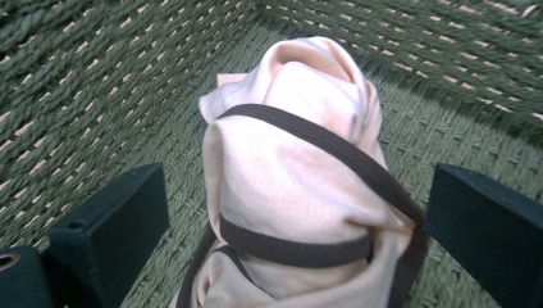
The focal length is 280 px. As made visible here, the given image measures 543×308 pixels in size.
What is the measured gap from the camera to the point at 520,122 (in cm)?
17.9

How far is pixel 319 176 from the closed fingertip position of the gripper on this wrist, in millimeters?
15

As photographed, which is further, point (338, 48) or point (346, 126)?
point (338, 48)

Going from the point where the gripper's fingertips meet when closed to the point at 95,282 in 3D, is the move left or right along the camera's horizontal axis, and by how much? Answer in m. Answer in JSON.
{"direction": "left", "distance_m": 0.046}

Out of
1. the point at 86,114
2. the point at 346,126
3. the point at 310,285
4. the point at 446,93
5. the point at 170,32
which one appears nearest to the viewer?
the point at 310,285

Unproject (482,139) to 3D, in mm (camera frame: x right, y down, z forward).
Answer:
(136, -9, 178)

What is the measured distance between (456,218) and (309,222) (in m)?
0.04

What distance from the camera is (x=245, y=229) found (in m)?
0.10

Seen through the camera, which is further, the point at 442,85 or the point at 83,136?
the point at 442,85

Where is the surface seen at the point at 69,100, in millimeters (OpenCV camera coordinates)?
(-97, -25, 133)

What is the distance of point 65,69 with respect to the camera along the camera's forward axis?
0.13m

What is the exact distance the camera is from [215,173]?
120 millimetres

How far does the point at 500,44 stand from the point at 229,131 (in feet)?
0.53

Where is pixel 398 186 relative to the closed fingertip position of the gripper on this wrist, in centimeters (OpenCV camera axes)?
(4.4, 0.7, 0.2)

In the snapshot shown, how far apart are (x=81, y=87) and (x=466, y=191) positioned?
0.16m

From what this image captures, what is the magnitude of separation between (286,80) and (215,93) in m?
0.06

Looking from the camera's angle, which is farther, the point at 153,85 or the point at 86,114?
the point at 153,85

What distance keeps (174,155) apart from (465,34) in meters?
0.19

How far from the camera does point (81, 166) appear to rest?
0.16 metres

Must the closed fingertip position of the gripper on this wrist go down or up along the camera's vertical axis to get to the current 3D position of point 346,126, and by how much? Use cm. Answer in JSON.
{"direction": "up", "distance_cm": 1.8}

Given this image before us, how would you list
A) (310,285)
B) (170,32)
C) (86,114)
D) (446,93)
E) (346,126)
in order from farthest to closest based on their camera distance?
(446,93)
(170,32)
(86,114)
(346,126)
(310,285)

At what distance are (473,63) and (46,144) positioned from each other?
0.24 meters

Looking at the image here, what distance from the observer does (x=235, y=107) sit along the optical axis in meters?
0.12

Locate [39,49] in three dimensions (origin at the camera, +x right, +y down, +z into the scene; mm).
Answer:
(-95, -42, 113)

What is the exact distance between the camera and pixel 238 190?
0.10 metres

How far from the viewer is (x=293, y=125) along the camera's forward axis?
0.344ft

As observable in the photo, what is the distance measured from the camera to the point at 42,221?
15.2cm
